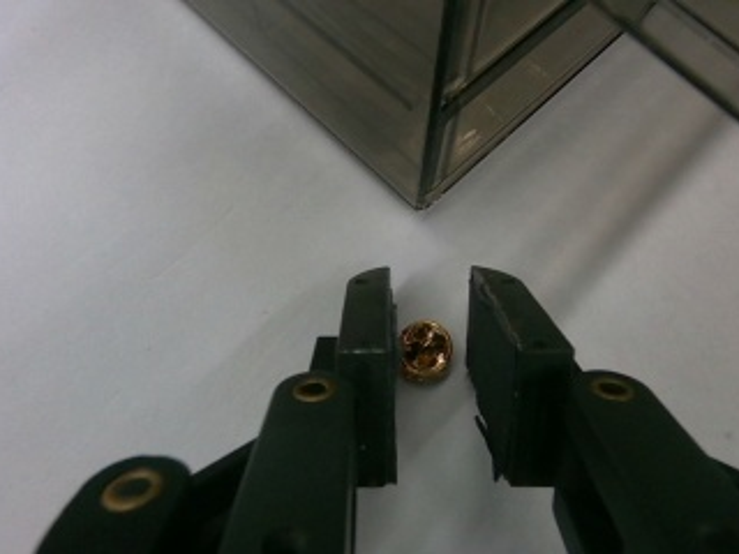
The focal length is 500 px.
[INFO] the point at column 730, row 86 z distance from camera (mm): 135
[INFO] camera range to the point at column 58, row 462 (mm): 107
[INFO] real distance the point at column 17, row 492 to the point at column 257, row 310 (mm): 60
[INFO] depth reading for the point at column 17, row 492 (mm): 105
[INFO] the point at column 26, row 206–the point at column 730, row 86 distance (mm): 190
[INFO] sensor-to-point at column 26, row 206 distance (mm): 127
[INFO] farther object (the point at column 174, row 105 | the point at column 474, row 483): point at column 174, row 105
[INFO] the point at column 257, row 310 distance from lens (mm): 117
